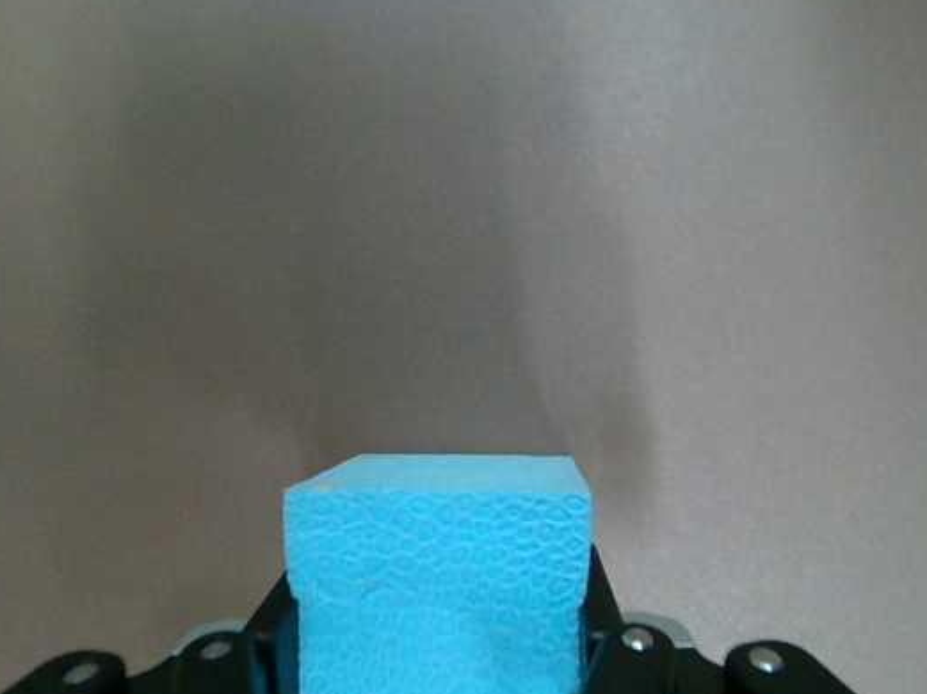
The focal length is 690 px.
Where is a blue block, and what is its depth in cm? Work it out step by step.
Pixel: (440, 566)
Opposite edges: (299, 602), (580, 602)
Size in pixels = 580 − 299 = 281 px
Physical size ≈ 5.3 cm
Depth = focal length × physical size ÷ size in pixels = 690 × 5.3 ÷ 281 = 13.0 cm
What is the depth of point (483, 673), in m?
0.126
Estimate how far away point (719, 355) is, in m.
0.189
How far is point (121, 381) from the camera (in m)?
0.203
